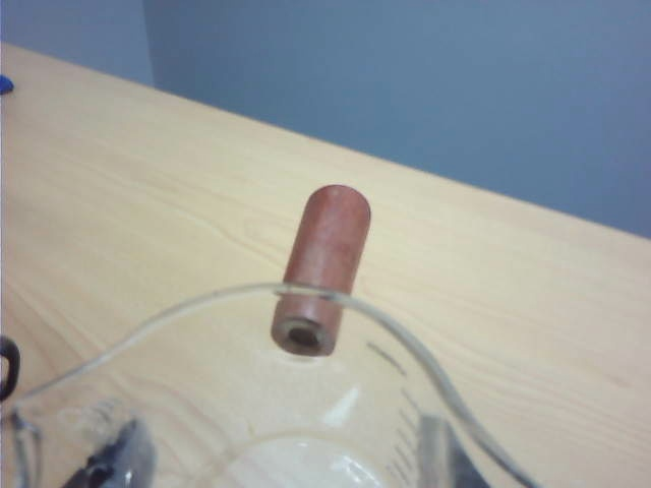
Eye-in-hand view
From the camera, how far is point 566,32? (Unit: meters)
It's about 1.3 metres away.

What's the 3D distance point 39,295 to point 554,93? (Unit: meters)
I get 1.5 metres.

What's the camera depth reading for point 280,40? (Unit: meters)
I'd say 1.8 metres.

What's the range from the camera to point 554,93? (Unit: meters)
It's 1.4 metres away.

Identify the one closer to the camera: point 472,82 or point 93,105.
point 93,105

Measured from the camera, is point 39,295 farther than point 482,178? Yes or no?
No

